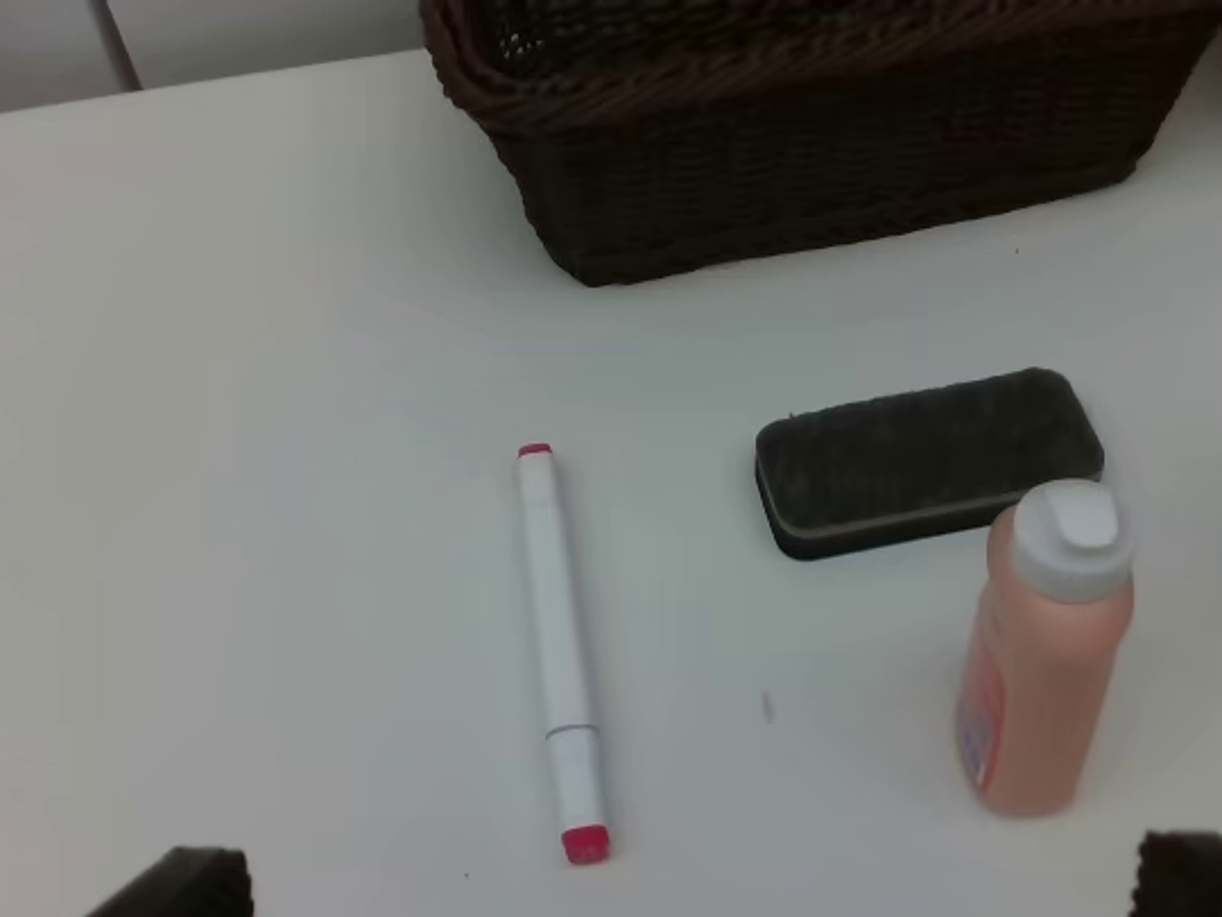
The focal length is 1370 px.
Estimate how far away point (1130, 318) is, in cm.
51.1
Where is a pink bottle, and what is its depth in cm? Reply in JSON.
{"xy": [1053, 621], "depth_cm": 32.5}
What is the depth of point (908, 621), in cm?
43.4
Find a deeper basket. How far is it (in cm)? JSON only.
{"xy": [670, 141], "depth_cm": 47.5}
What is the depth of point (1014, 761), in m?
0.368
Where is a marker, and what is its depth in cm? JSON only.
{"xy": [571, 730], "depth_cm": 40.0}
